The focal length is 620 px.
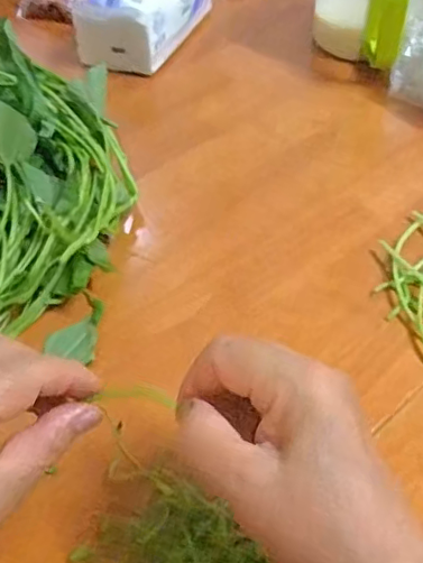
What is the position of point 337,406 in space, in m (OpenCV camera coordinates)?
(0.050, 0.050, 0.253)

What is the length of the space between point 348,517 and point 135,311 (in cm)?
22.9

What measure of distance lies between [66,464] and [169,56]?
48.1 centimetres

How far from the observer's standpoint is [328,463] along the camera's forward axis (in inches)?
9.65

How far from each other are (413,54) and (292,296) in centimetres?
29.4

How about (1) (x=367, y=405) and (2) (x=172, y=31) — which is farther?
(2) (x=172, y=31)

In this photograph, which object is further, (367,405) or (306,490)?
(367,405)

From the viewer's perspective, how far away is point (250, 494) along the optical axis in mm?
245

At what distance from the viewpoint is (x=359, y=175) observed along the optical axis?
20.67 inches

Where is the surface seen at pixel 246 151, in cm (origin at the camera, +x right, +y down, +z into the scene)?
(3.2, -11.9, 56.3)

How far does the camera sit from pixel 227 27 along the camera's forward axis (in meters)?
0.730

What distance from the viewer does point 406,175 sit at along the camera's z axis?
519 millimetres

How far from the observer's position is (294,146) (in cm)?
56.2

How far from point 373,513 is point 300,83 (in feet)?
1.613

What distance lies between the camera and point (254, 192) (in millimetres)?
520

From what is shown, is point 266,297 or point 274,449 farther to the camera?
point 266,297

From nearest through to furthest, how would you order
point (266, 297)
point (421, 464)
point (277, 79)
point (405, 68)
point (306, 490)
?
point (306, 490) → point (421, 464) → point (266, 297) → point (405, 68) → point (277, 79)

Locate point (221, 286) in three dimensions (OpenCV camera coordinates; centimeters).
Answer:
(0.7, 0.3, 44.8)

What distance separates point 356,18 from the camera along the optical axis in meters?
0.617

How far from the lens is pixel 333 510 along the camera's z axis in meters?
0.240

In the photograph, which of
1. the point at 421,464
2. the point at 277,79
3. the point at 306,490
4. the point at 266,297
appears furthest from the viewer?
the point at 277,79

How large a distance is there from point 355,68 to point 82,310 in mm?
397

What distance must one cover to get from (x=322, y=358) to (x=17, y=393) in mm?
208
